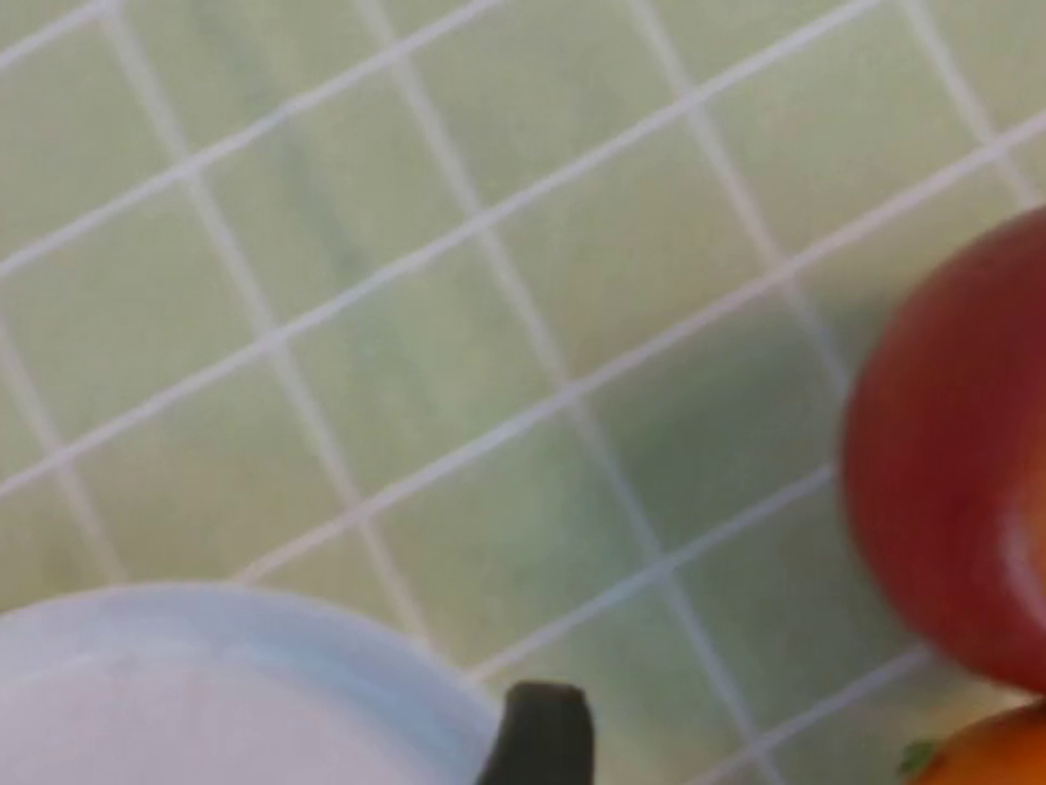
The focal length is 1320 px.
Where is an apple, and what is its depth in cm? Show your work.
Position in the image: (1020, 424)
Edges: (1020, 218), (1020, 685)
Apparent size = 685 − 218 = 467 px
Physical size ≈ 7.5 cm
Distance from the camera = focal length × physical size ÷ apparent size = 1320 × 7.5 ÷ 467 = 21.2 cm
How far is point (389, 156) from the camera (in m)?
0.277
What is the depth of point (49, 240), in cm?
27.8
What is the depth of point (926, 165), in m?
0.272
